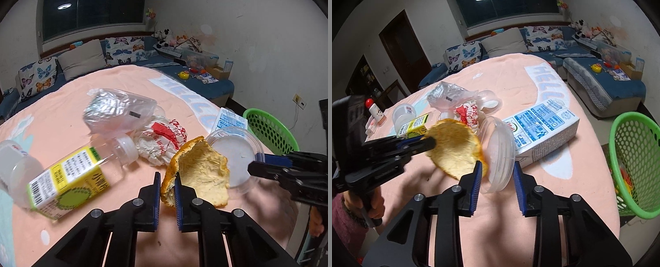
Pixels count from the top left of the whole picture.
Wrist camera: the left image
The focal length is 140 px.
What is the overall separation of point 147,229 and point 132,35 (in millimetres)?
2569

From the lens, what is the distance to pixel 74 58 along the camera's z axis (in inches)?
49.50

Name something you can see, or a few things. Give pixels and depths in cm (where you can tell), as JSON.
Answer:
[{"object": "clear cup", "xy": [9, 161]}, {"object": "pink table", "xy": [55, 122], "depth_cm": 24.5}, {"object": "crumpled red-and-white wrapper", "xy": [163, 138], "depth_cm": 17.5}, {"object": "yellow-labelled bottle", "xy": [73, 175], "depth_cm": 11.3}, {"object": "large orange peel", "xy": [201, 168], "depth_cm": 15.1}, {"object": "clear bag", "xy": [117, 111]}]

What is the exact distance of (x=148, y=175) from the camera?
183mm

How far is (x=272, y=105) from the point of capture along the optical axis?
1154 mm

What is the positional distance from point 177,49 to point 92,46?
47.11 inches

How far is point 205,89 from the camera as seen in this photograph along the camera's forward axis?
1.170m

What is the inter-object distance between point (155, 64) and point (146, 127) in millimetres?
1700

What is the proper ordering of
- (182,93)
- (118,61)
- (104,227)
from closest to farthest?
(104,227) → (182,93) → (118,61)

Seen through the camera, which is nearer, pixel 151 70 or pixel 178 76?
pixel 151 70

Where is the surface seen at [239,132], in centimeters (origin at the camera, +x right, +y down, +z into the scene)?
(10.1, -0.2, 16.1)

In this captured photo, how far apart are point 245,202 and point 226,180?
2.35 inches

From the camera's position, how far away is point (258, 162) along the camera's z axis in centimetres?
12.5

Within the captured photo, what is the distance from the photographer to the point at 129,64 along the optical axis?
1.648 m

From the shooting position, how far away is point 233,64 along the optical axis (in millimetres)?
1359

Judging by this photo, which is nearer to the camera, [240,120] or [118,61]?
[240,120]

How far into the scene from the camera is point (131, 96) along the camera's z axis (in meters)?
0.164

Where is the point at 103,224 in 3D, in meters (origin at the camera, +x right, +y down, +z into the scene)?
(-0.035, 0.051, 0.059)
